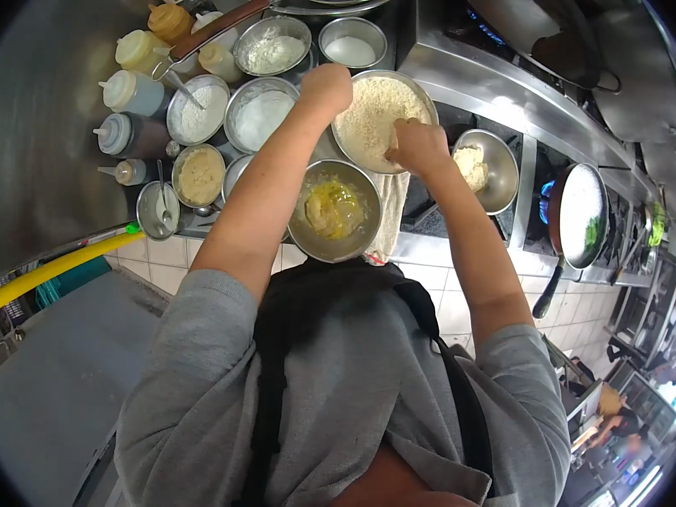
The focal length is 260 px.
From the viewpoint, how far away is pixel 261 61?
38.0 centimetres

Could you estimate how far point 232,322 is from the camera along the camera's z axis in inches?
7.81

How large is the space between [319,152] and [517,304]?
16.40 inches

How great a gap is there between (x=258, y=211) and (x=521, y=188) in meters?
0.612

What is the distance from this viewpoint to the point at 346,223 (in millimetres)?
496

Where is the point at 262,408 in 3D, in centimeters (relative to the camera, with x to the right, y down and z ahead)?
(-5.3, 11.1, 15.7)

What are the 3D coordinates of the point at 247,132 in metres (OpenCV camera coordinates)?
(-0.166, -0.222, 0.421)

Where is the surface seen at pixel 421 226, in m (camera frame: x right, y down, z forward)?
(0.178, -0.058, 0.531)

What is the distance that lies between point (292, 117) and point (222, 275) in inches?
8.50

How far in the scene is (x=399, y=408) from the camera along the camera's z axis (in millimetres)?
180

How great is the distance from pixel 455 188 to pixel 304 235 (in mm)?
270

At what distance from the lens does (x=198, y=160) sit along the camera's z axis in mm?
432

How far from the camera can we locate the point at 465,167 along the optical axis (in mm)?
479

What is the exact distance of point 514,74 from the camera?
12.19 inches

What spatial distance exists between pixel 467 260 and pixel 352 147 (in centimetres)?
28.2

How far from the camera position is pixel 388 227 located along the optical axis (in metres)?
0.528

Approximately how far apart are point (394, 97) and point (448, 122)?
13.8cm

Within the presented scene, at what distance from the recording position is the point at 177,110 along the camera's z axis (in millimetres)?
377
